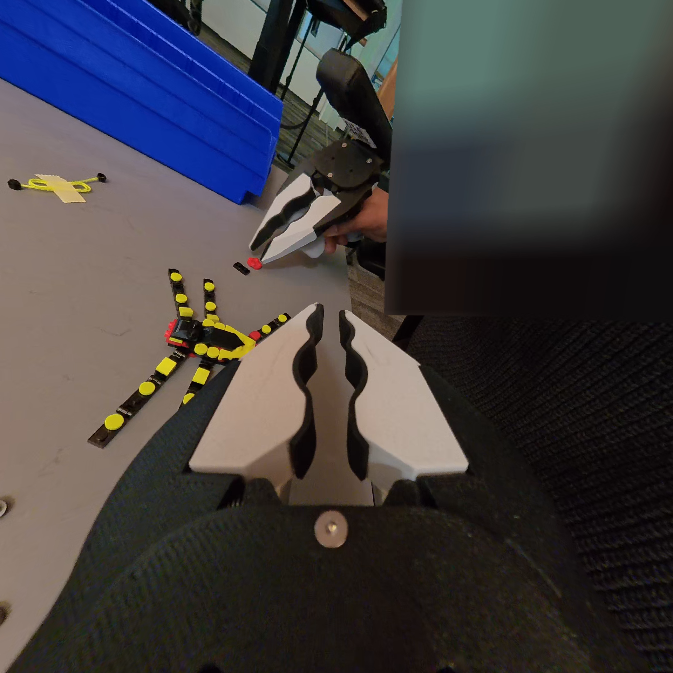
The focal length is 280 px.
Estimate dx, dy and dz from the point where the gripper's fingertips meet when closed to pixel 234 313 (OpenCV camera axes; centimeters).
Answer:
(-9.2, -0.7, 10.3)

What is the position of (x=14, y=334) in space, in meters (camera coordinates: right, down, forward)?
(-0.178, -0.001, 0.156)

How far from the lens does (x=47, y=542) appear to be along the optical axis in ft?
0.387

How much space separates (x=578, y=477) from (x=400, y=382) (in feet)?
0.483

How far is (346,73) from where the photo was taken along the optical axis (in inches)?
8.67

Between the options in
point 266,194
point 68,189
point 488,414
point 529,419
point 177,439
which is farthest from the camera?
point 266,194

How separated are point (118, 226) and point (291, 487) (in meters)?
0.258

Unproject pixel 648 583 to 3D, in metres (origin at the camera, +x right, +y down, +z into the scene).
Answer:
(0.136, 0.107, 0.123)

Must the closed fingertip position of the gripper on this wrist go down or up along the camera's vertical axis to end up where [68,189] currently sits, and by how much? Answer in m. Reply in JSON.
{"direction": "up", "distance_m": 0.110}

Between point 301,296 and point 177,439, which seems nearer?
point 177,439

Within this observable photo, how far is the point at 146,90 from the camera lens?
0.285 meters

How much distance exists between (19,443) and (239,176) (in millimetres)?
331

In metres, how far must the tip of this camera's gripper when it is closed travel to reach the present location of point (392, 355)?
0.061

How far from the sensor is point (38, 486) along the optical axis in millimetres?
126

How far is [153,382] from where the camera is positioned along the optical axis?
17.6cm

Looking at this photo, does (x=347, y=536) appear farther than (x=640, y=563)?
No

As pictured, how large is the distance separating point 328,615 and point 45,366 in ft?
0.646

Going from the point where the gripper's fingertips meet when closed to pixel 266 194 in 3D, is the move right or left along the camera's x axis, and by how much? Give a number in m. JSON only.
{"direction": "left", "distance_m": 0.111}

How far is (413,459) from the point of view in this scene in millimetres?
66

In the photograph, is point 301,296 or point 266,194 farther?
point 266,194

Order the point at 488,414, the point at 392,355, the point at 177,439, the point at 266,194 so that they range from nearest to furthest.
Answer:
the point at 177,439 < the point at 392,355 < the point at 488,414 < the point at 266,194

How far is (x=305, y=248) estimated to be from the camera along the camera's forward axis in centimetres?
31.9

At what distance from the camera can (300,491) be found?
0.188 meters

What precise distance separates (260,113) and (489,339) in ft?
1.601

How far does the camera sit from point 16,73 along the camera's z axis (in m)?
0.275

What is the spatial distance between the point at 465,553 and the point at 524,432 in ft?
0.579

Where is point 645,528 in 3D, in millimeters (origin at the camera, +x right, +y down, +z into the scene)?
(140, 87, 128)
